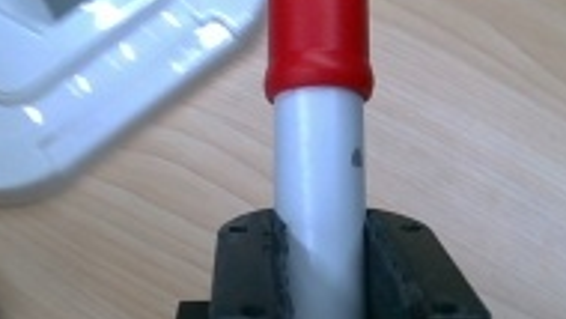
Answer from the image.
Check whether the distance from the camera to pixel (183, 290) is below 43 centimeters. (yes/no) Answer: yes
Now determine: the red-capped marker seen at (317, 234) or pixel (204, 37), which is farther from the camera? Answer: I think pixel (204, 37).
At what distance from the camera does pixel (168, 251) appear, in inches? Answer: It's roughly 10.0 inches from the lens.
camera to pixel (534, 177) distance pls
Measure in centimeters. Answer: The depth is 25.7 centimeters.
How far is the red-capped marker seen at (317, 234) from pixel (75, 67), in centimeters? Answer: That's roughly 21.8 centimeters.
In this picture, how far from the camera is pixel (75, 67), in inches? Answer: Somewhere near 11.0 inches.
